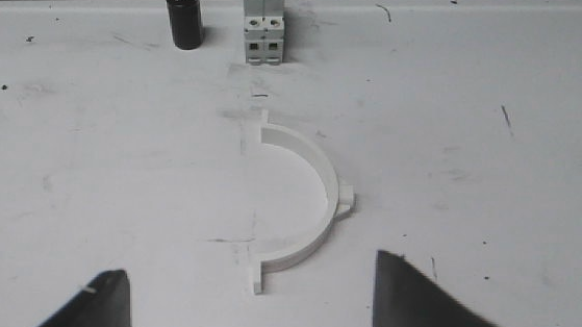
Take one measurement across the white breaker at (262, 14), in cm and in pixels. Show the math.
Real size ≈ 3.3 cm
Endpoints: (245, 14), (282, 14)
Size in the image = 282 - 245 = 37 px
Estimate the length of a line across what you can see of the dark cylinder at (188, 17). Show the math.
Real size ≈ 2.8 cm
Endpoints: (169, 20), (200, 16)
Size in the image = √((200 - 169)² + (20 - 16)²) = 31 px
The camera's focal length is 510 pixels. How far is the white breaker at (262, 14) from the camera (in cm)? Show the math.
Distance = focal length × real size / size in the image = 510 × 3.3 / 37 = 45.5 cm
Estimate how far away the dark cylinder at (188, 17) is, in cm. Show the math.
Distance = focal length × real size / size in the image = 510 × 2.8 / 31 = 46.1 cm
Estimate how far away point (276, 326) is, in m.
0.342
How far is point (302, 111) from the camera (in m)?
0.447
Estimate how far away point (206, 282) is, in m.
0.361
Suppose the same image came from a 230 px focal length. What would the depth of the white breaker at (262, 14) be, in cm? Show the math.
Distance = focal length × real size / size in the image = 230 × 3.3 / 37 = 20.5 cm
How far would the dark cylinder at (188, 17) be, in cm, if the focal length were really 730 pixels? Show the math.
Distance = focal length × real size / size in the image = 730 × 2.8 / 31 = 65.9 cm
